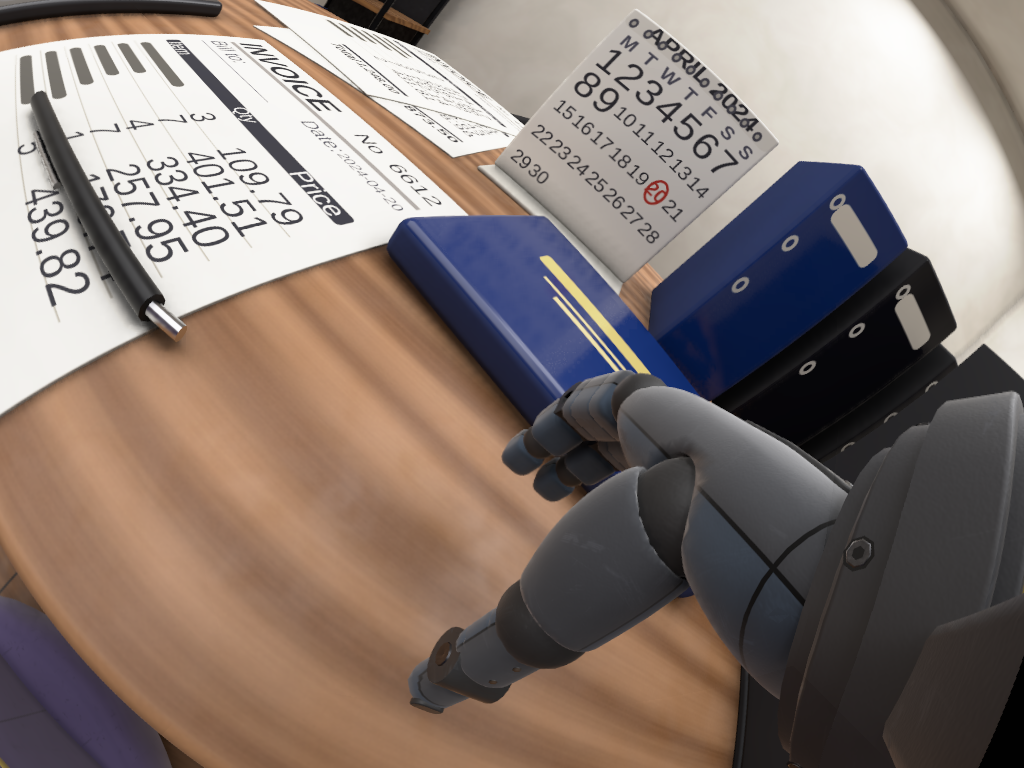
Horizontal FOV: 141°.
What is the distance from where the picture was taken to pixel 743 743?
0.655 ft

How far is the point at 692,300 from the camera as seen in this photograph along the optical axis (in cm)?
47.5

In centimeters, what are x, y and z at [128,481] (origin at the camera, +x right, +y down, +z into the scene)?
(-14.3, 3.6, 10.5)

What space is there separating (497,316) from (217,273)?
168 mm

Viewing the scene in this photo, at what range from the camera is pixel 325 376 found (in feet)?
0.637

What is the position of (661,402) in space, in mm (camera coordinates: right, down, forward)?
(34, 4, 92)

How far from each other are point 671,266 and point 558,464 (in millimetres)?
2045

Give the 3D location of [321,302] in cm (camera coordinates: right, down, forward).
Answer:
(-10.9, -4.7, 21.8)

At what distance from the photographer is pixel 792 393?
458 millimetres

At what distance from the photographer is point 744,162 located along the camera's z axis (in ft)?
1.407

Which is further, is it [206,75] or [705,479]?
[206,75]

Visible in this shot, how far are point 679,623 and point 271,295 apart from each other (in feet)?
1.117

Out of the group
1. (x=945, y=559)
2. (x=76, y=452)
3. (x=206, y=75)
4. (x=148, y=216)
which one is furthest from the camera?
(x=206, y=75)

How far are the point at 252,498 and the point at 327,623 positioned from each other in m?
0.057

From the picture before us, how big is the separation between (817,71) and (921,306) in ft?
6.052

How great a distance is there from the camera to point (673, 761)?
17.1cm

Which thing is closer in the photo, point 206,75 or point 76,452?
point 76,452

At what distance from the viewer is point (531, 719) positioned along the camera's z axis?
0.150 m

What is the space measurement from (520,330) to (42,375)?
0.262m

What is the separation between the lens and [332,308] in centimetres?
22.1

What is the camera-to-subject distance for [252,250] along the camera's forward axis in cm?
19.9

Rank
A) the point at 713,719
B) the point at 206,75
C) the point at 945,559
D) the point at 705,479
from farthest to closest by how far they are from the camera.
the point at 206,75
the point at 713,719
the point at 705,479
the point at 945,559
